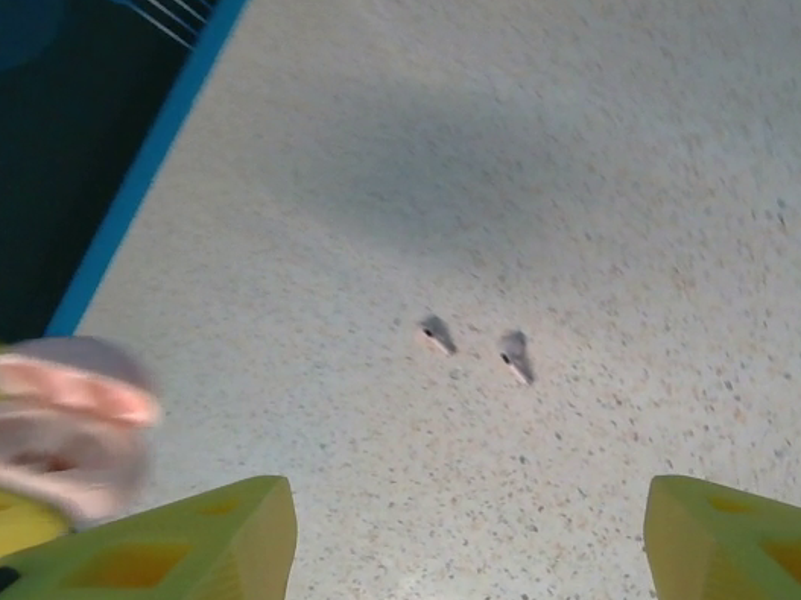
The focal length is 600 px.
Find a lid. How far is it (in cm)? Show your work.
Pixel: (87, 375)
Endpoints: (64, 406), (79, 336)
Apparent size = sqrt((79 - 64)**2 + (406 - 336)**2) = 72 px
Actual size ~ 2.0 cm
Depth = focal length * actual size / apparent size = 600 * 2.0 / 72 = 16.7 cm
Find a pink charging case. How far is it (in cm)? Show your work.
Pixel: (60, 441)
Endpoints: (57, 507), (73, 336)
Apparent size = sqrt((73 - 57)**2 + (507 - 336)**2) = 172 px
Actual size ~ 4.6 cm
Depth = focal length * actual size / apparent size = 600 * 4.6 / 172 = 16.0 cm
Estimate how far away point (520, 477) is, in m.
0.352
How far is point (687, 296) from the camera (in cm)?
33.8
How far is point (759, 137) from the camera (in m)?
0.345
